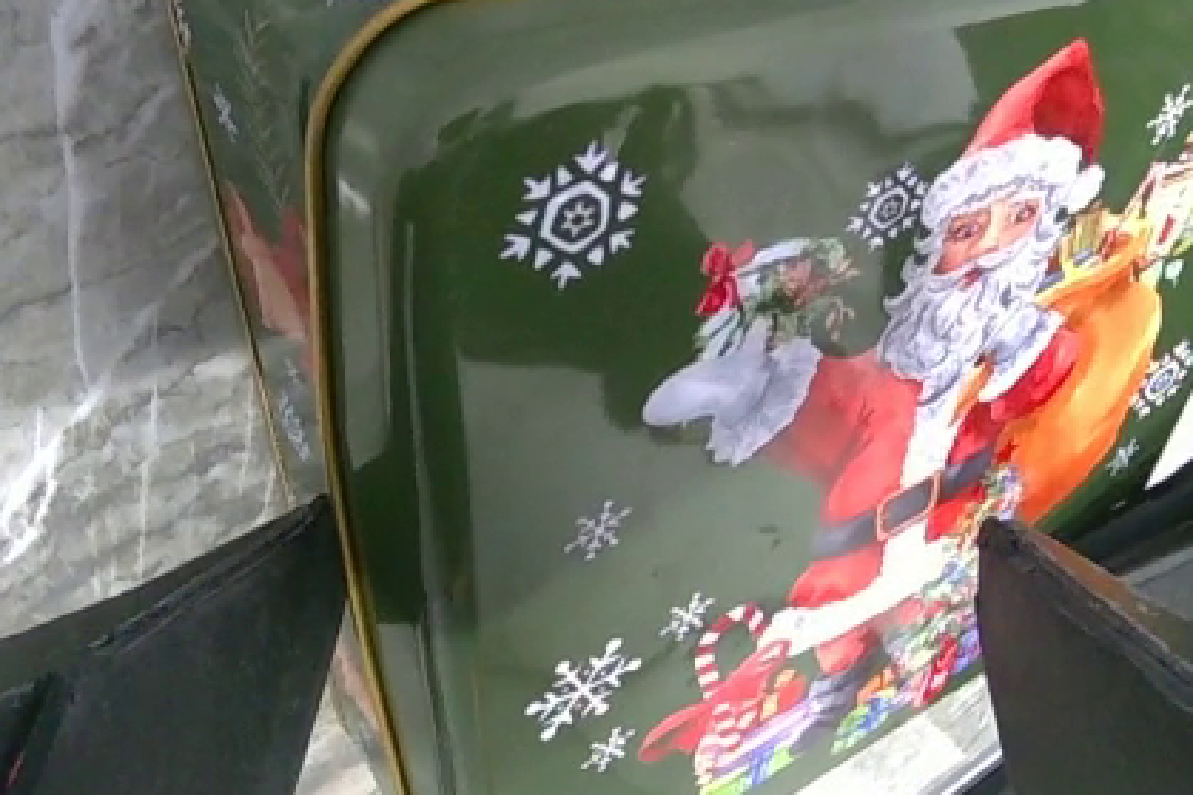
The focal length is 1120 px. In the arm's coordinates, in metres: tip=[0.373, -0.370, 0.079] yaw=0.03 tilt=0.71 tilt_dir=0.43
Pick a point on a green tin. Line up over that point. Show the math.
Green tin: at (747, 209)
Going straight down, the gripper lands at: (657, 535)
Offset right in the image ≈ 0.007 m
Offset up in the image ≈ 0.049 m
Image right, in the arm's axes = (cos(yaw), sin(yaw)) = (cos(0.03), sin(0.03)) = (1.000, 0.030)
Image up, in the arm's axes = (-sin(yaw), cos(yaw)) = (-0.030, 1.000)
Move = offset right · image right + offset up · image up = 0.007 · (1.000, 0.030) + 0.049 · (-0.030, 1.000) = (0.006, 0.049) m
Target = tip + move = (0.373, -0.370) + (0.006, 0.049) = (0.379, -0.321) m
Length of the move = √(0.006² + 0.049²) = 0.049 m
Lined up before the move (within 0.02 m)? 0.049 ≥ 0.02, so no
